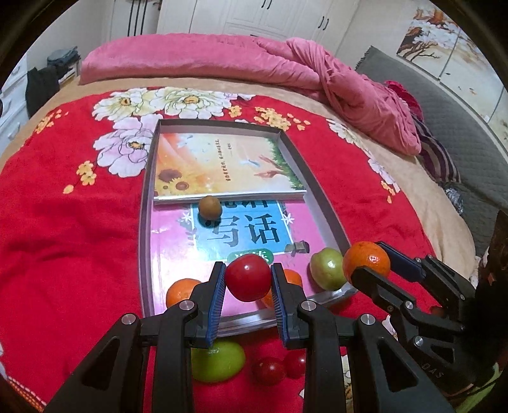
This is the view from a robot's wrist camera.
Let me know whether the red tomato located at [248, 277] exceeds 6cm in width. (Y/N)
N.

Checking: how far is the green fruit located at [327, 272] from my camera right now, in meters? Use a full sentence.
Seen from the camera, the green fruit located at [327, 272] lies at a depth of 0.182m.

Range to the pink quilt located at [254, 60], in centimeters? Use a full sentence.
From where the picture was taken, the pink quilt located at [254, 60] is about 52.3cm away.

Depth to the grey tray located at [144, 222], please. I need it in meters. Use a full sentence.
The distance from the camera to the grey tray located at [144, 222] is 0.173m.

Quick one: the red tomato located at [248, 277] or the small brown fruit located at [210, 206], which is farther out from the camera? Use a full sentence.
Of the small brown fruit located at [210, 206] and the red tomato located at [248, 277], the one sitting further away is the small brown fruit.

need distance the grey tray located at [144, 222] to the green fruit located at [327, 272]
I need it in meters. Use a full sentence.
The vector from the grey tray located at [144, 222] to the green fruit located at [327, 272] has a length of 0.189m.

